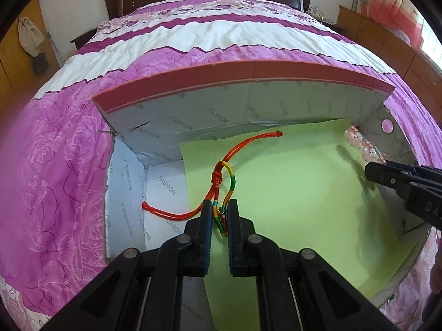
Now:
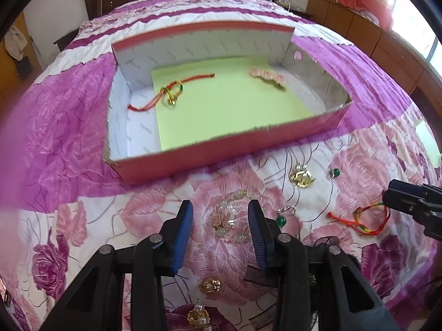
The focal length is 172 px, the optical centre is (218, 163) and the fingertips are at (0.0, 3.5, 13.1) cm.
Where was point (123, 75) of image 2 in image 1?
[129, 148]
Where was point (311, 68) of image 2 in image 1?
[400, 150]
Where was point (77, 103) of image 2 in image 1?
[66, 173]
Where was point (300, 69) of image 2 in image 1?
[385, 145]
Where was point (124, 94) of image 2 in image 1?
[134, 177]
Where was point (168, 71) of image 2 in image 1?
[209, 144]
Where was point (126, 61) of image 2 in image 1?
[130, 128]
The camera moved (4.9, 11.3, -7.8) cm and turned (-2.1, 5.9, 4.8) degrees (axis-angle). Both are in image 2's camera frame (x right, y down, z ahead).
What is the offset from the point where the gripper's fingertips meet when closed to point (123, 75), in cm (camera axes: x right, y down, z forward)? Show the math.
In image 1: (129, 148)
Lens distortion: too large to triangulate
Depth ≈ 19.2 cm
Right of the camera ≈ -13.4 cm
Down from the camera ≈ -12.3 cm
From the fingertips = (right, down, depth) - fingertips = (-13.4, -12.3, 19.2) - (0.0, 3.5, 13.1) = (-13.4, -15.8, 6.1) cm
Would closing now pinch that exact spot? no
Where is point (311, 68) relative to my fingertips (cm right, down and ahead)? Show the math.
In image 1: (400, 150)
Lens distortion: too large to triangulate
Depth ≈ 21.1 cm
Right of the camera ≈ 14.6 cm
Down from the camera ≈ -14.9 cm
From the fingertips = (right, down, depth) - fingertips = (14.6, -14.9, 21.1) - (0.0, 3.5, 13.1) = (14.6, -18.4, 8.0) cm
Would closing now pinch that exact spot? no
